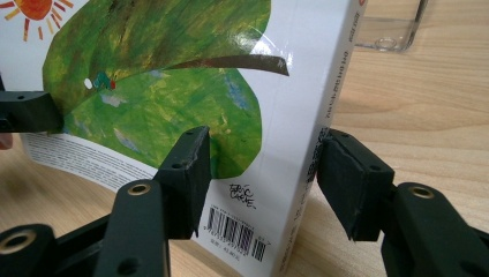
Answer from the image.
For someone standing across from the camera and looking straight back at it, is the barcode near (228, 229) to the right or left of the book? left
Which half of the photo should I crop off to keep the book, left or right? right
